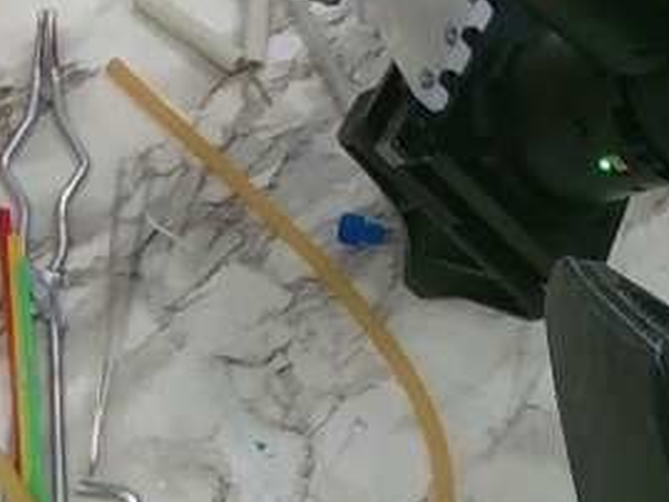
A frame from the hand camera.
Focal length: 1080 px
**Question:** How much distance lies between the spot at pixel (x=36, y=376) and the spot at pixel (x=593, y=436), point to point (meters)? Format: JSON
**Answer:** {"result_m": 0.296}

**Question:** Tell me the distance from the viewpoint to the spot at pixel (x=267, y=443). Report lengths in meters. Format: JSON
**Answer:** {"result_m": 0.412}

**Question:** In terms of distance to the camera, which is greater: the spot at pixel (x=212, y=304) or the spot at pixel (x=593, y=436)? Format: JSON
**Answer:** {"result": "spot at pixel (x=212, y=304)"}

**Question:** I'd like the distance from the camera to the spot at pixel (x=36, y=376). Report lengths in meters. Format: JSON
**Answer:** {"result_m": 0.392}

**Question:** Report the point-to-point distance between the spot at pixel (x=267, y=443) and the spot at pixel (x=90, y=279). Report lengths in meters. Format: JSON
**Answer:** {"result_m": 0.092}

**Question:** Please tell me the depth of the spot at pixel (x=90, y=279) as seen from the camera. Report lengths in meters. Format: JSON
**Answer:** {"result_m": 0.418}

**Question:** How much distance separates the camera from the spot at pixel (x=165, y=391) (meters)? Format: JSON
**Answer:** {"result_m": 0.410}

